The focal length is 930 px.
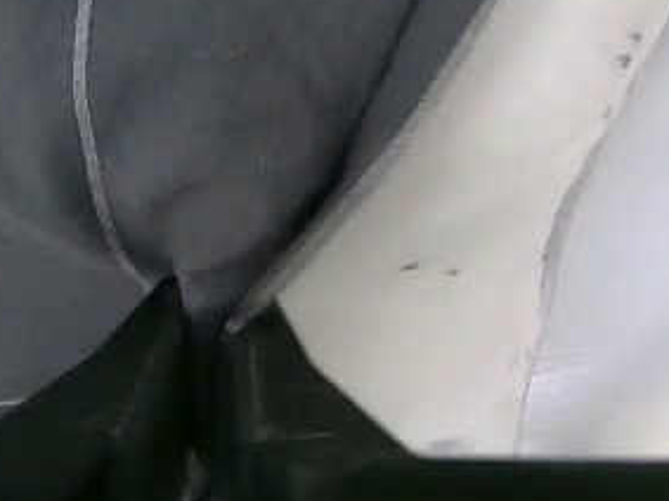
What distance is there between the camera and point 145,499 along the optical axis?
9.4 cm

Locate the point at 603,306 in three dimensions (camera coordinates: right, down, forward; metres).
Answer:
(0.081, 0.016, 0.289)

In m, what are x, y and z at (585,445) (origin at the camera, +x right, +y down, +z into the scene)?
(0.077, 0.060, 0.300)

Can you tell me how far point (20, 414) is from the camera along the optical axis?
91mm

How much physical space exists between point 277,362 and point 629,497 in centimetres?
7.5

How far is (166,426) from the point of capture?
0.113 m

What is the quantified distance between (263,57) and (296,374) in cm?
6.9

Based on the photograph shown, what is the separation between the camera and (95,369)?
10.4 centimetres

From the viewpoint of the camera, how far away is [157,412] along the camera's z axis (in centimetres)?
10.1

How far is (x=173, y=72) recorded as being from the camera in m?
0.158

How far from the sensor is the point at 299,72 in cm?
15.5

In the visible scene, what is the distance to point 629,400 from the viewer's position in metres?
0.294

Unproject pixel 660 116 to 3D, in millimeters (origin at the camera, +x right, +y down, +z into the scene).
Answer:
(93, -39, 275)

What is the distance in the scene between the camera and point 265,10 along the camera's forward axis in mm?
155
